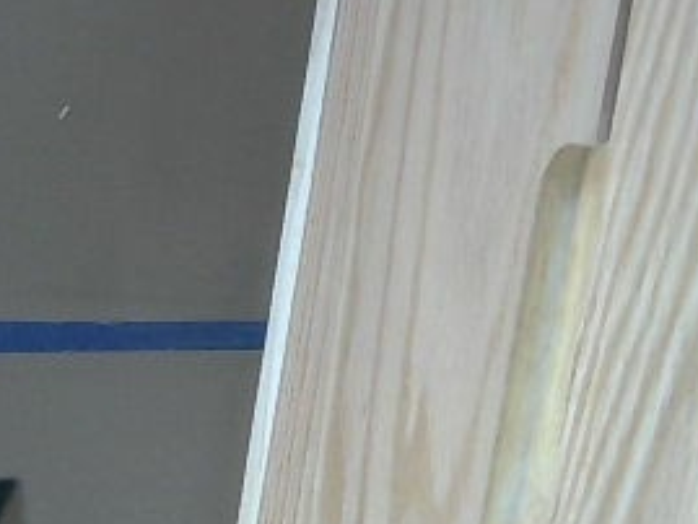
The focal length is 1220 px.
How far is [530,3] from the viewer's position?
0.917 feet

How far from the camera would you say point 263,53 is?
1.272 ft

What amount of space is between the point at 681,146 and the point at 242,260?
0.635 feet

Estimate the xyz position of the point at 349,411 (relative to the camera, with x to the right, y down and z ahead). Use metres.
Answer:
(0.000, 0.042, 0.345)

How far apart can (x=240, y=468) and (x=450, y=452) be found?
0.13 meters

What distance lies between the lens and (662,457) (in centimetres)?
22.8

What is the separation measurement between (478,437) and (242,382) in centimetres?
13.7

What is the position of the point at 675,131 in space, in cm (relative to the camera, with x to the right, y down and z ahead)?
(6.2, -2.5, 23.2)

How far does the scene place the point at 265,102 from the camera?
0.39 metres

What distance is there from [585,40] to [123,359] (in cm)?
19.1

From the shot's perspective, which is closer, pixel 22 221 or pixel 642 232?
pixel 642 232

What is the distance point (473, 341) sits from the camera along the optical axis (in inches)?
11.40

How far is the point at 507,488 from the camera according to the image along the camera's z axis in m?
0.27

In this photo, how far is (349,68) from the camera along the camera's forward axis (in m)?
0.37

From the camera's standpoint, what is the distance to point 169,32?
374 millimetres

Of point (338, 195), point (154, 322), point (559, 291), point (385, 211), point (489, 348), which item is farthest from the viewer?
point (154, 322)

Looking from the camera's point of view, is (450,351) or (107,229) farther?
(107,229)

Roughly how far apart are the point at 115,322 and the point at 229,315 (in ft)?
0.12

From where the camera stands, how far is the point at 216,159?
1.270 feet

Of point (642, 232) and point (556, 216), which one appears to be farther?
point (556, 216)

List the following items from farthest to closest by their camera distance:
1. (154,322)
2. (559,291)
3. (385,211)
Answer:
1. (154,322)
2. (385,211)
3. (559,291)

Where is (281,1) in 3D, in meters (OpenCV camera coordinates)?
(-0.022, -0.084, 0.387)

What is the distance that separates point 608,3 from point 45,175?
0.610 feet
